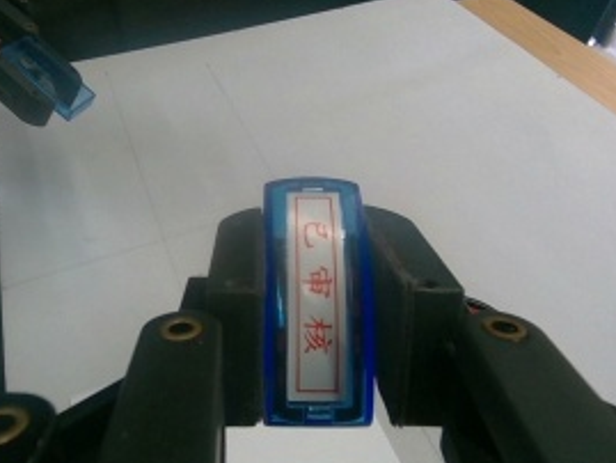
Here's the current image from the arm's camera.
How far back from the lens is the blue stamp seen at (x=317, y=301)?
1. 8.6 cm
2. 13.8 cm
1.
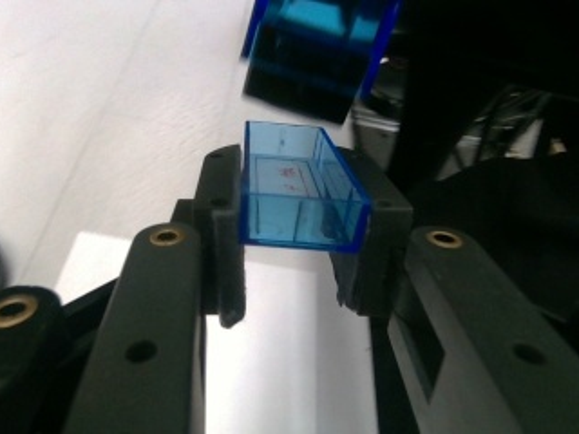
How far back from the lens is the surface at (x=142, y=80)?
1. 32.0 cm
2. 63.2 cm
1.
